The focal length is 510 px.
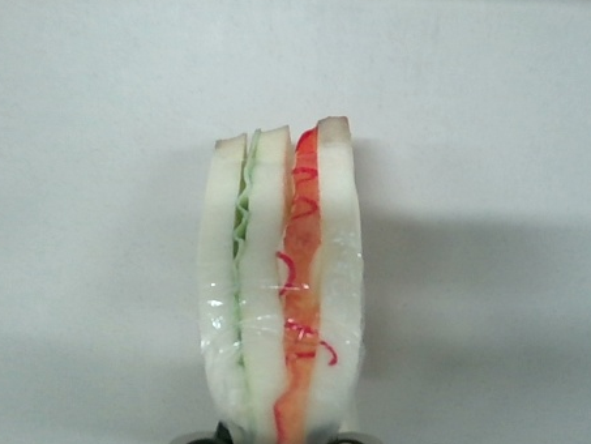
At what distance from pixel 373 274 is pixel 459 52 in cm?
10.0

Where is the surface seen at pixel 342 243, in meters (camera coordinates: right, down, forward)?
(0.014, 0.006, 0.150)

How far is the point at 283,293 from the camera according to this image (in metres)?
0.14

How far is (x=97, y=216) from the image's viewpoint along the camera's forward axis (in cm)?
23.1

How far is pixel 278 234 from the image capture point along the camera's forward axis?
151 mm

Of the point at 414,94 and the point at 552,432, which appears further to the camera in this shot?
the point at 552,432

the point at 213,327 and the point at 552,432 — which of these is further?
the point at 552,432

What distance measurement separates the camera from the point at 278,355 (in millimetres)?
131

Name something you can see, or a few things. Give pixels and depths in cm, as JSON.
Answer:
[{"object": "white sandwich", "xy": [281, 320], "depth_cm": 13.7}]

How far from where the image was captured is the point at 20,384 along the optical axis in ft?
0.81

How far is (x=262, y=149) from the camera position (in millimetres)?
175

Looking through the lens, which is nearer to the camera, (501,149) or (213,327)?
(213,327)

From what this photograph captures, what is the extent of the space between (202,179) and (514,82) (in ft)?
0.45

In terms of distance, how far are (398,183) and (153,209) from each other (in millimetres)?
109

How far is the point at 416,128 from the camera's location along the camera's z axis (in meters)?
0.21

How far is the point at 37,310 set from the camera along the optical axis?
0.24 m

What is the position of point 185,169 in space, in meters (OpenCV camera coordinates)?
(-0.047, -0.023, 0.224)

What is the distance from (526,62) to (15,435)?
0.969 feet
